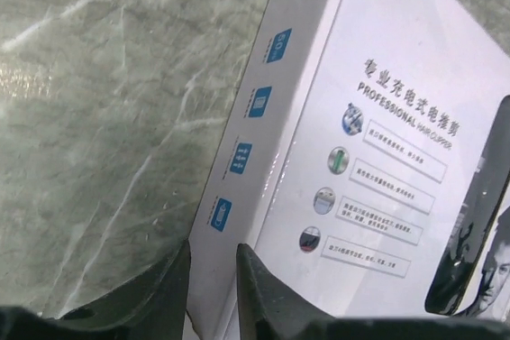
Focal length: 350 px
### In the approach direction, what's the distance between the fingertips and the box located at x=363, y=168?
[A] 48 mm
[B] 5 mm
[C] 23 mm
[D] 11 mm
A

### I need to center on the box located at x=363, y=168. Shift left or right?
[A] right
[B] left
A

